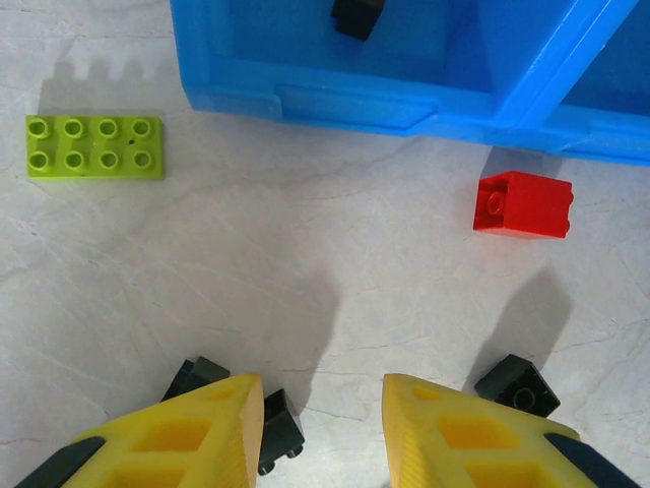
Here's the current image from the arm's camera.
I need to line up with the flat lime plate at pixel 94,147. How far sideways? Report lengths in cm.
11.4 cm to the left
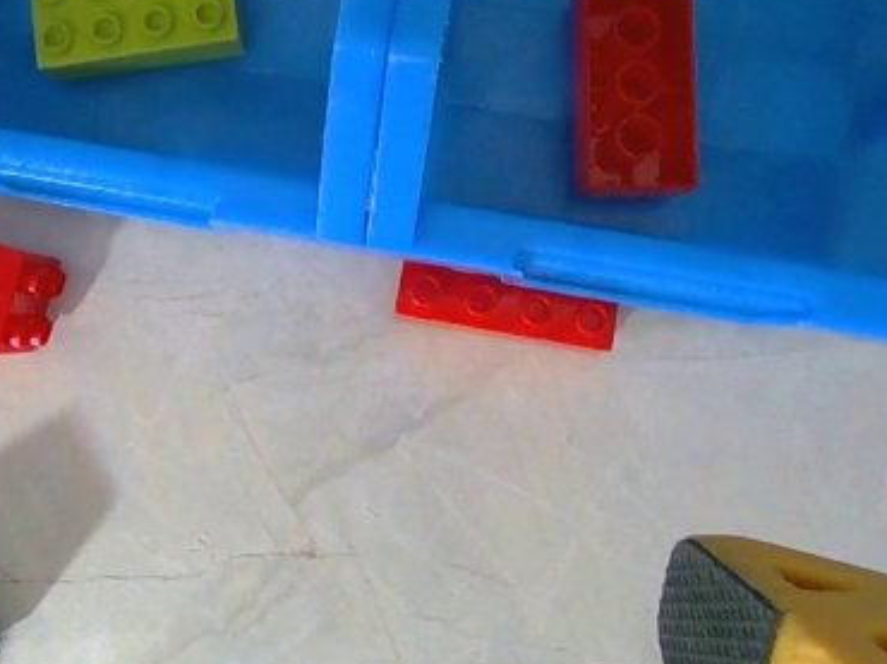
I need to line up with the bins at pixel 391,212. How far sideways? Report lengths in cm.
1.9 cm to the right
